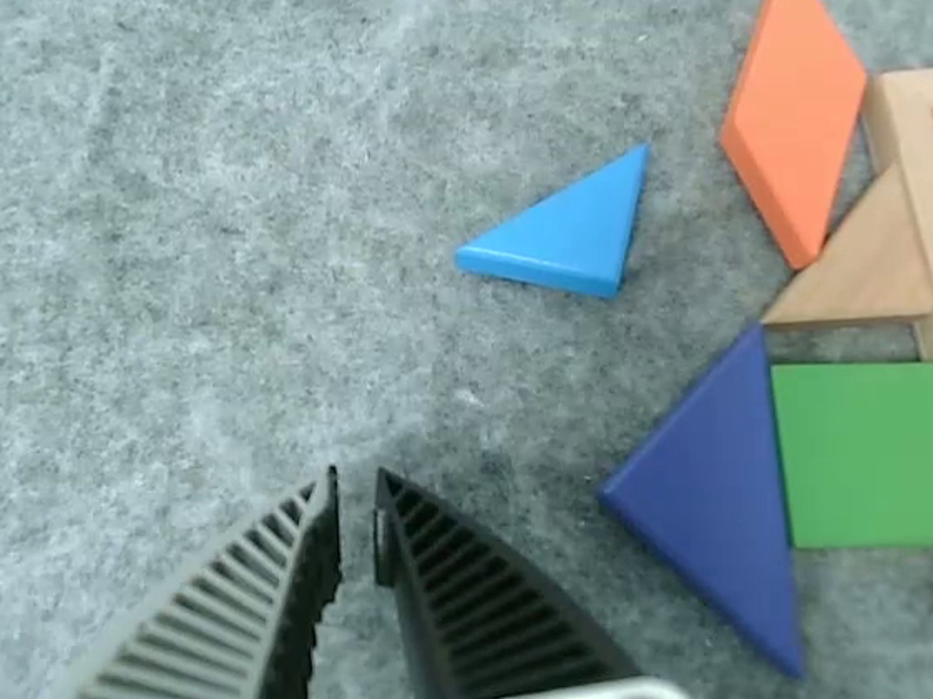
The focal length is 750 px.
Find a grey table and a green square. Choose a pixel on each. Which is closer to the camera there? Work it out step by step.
Grey table: at (95, 233), depth ≈ 17.1 cm
Green square: at (867, 454), depth ≈ 14.8 cm
Depths: 14.8 < 17.1
Closer to the camera: green square
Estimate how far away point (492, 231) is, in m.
0.162
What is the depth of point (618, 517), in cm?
14.9
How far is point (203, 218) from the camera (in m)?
0.171
